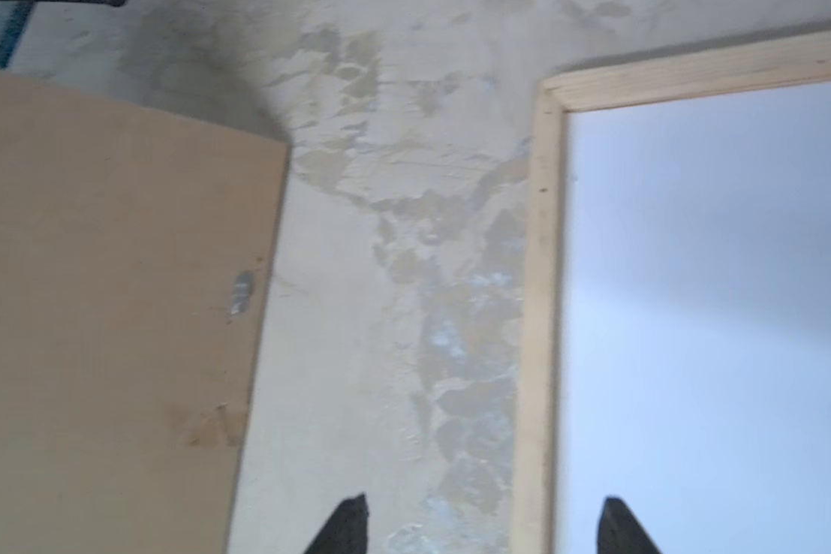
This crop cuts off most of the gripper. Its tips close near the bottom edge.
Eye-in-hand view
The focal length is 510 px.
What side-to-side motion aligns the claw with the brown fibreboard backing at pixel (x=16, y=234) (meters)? left by 0.209
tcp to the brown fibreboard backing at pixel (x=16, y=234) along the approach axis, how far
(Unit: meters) 0.148
